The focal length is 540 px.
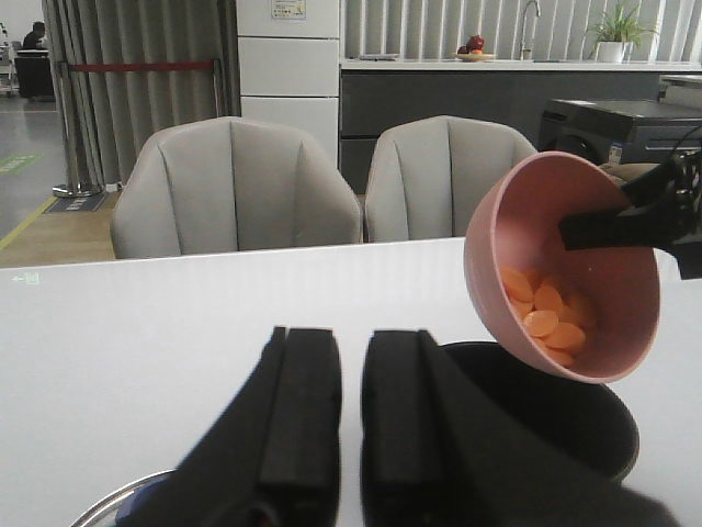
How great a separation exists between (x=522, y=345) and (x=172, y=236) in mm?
902

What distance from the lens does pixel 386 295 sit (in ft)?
2.445

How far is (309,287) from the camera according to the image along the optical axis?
2.514 ft

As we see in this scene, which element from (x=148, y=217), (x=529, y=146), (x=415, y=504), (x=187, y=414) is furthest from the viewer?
(x=529, y=146)

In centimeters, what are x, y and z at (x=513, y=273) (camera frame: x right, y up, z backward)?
(10.3, -2.2, -34.4)

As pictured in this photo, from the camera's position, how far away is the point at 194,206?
42.88 inches

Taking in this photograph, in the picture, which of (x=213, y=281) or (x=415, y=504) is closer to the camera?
(x=415, y=504)

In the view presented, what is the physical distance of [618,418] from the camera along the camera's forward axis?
0.381 meters

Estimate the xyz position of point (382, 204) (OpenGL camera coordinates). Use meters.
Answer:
(0.064, 0.072, -1.128)

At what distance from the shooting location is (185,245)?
1086 mm

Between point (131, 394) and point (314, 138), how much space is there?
0.755m

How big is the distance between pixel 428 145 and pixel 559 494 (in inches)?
47.29

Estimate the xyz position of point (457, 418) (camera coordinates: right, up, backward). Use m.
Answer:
(0.016, -0.027, -0.081)

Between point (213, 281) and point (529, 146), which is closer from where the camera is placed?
point (213, 281)

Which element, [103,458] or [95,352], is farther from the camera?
[95,352]

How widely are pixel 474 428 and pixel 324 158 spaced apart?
3.545 ft

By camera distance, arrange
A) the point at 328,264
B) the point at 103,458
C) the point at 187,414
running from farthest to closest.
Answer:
1. the point at 328,264
2. the point at 187,414
3. the point at 103,458

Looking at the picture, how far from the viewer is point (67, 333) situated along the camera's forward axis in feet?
2.102

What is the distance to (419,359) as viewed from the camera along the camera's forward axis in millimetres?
105

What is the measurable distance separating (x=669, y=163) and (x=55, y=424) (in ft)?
1.754

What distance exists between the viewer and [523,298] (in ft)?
1.090

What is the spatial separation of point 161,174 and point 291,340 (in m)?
1.015

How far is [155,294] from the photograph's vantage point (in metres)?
0.734
